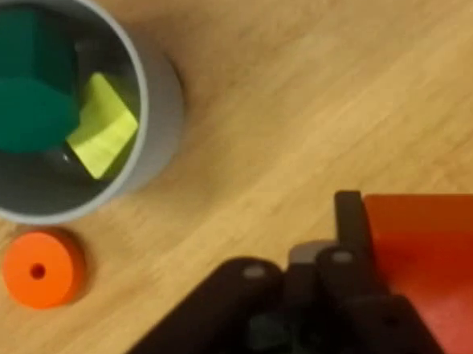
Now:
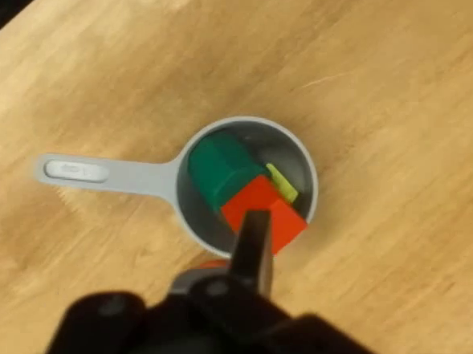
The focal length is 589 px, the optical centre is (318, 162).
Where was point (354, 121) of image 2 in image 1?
[260, 25]
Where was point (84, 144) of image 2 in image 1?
out of view
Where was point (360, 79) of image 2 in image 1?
out of view
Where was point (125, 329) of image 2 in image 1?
on the gripper
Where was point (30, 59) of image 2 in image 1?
out of view
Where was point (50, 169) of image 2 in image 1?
out of view
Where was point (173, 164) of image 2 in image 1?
out of view
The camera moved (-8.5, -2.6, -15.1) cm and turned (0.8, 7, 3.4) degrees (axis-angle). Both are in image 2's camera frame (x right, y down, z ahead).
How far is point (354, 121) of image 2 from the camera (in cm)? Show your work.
Same point in image 1: (260, 25)
Lens distortion: small
With the camera's turn undone = (260, 25) rotated by (-0.8, -7, -3.4) degrees = (178, 37)
Parallax in x = 178 - 354 = -176 px
Pixels from centre = 178 - 318 = -140 px
Depth = (focal length * move right - pixels from centre * move ahead) / parallax = (589 * (-8.5) - (-140) * (-15.1)) / (-176) = (-5006.5 - 2114) / (-176) = -7120.5 / (-176) = 40.5 cm
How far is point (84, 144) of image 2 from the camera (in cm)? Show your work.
Same point in image 1: out of view, so can't triangulate
Estimated depth ≈ 40.8 cm
